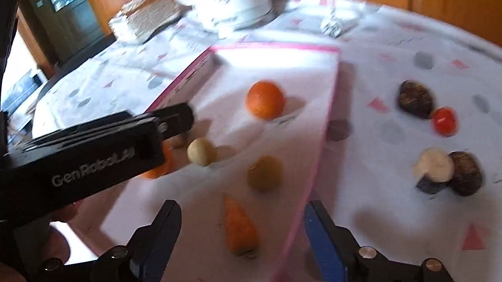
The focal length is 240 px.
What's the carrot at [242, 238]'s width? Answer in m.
0.019 meters

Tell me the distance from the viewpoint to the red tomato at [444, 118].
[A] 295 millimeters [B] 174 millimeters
[B]

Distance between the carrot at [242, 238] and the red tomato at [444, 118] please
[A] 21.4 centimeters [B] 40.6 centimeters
[A]

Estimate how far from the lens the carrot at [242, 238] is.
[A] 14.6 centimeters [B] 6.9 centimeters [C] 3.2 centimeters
[A]

